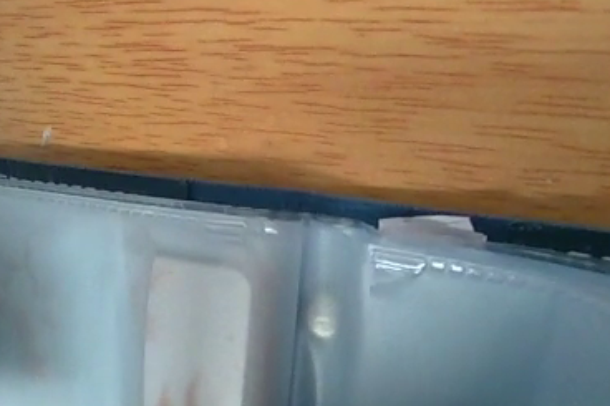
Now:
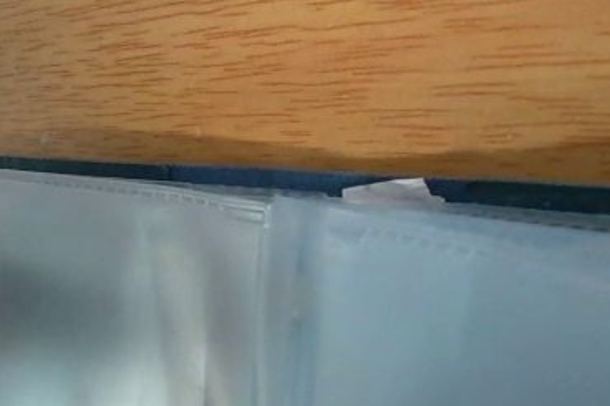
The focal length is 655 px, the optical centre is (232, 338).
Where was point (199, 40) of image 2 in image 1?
[229, 50]
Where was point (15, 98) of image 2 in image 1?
[13, 86]
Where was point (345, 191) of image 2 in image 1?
[382, 221]
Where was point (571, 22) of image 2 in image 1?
out of view
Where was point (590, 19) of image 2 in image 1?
out of view
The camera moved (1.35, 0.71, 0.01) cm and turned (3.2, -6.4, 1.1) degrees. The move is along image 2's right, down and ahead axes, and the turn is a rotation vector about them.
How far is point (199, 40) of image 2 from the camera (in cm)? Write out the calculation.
Same point in image 1: (229, 50)
Lens distortion: small
With the camera's turn undone = (229, 50) rotated by (-3.2, 6.4, -1.1) degrees = (297, 91)
Disparity in x = 297 - 199 = 98 px
Pixels from centre = 297 - 232 = 65 px
Depth = (focal length · move right - pixels from centre · move ahead) / disparity = (655 · 1.35 - 65 · 0.01) / 98 = (884.25 - 0.65) / 98 = 883.6 / 98 = 9.0 cm
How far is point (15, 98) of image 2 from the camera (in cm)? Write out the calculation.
Same point in image 1: (13, 86)
Lens distortion: small
With the camera's turn undone = (13, 86) rotated by (-3.2, 6.4, -1.1) degrees = (91, 137)
Disparity in x = 91 - 15 = 76 px
Pixels from centre = 91 - 232 = -141 px
Depth = (focal length · move right - pixels from centre · move ahead) / disparity = (655 · 1.35 - (-141) · 0.01) / 76 = (884.25 - (-1.41)) / 76 = 885.66 / 76 = 11.7 cm
